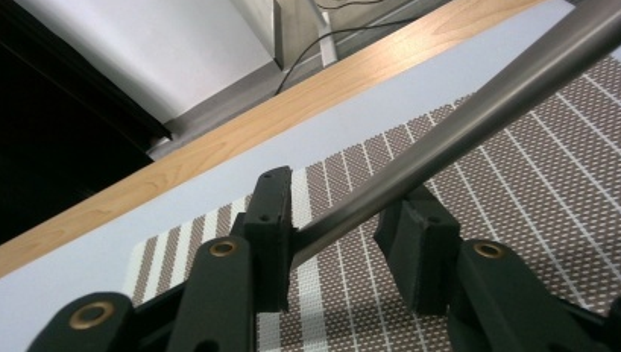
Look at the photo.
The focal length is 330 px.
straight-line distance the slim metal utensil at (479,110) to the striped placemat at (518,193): 8.0 centimetres
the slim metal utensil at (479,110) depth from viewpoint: 7.0 centimetres
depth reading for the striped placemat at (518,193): 13.1 centimetres
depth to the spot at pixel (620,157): 12.1 centimetres
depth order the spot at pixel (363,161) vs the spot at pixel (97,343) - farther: The spot at pixel (363,161)
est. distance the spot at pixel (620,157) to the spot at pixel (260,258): 13.4 centimetres
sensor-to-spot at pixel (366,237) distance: 15.3 centimetres
